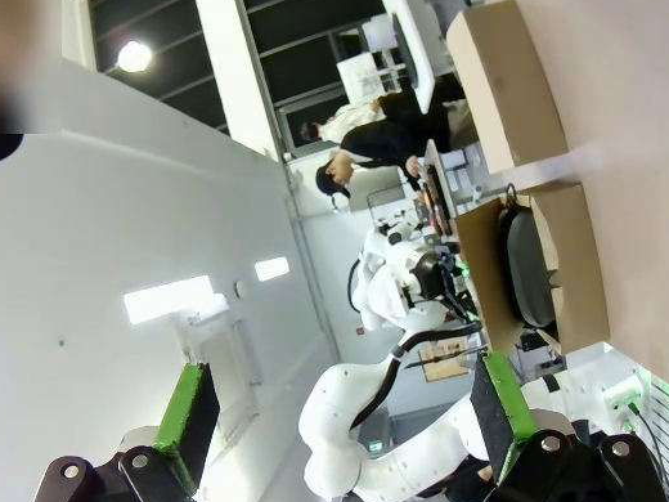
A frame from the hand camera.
Check: the spot at pixel (656,63) nearer than 0.61 feet to camera? Return a boolean.
false
Tell me the distance from the viewpoint to the spot at pixel (117,290). Report lengths in feet. Number only.
7.6
Depth-wise, the spot at pixel (170,50) or the spot at pixel (122,308): which comes first?
spot at pixel (122,308)
Tell me the distance from the viewpoint to the spot at pixel (209,236). Report lengths in feet. Number only.
11.7
If I'm looking through this camera, how far away is the spot at pixel (613,117) in feet? Number only.
1.5
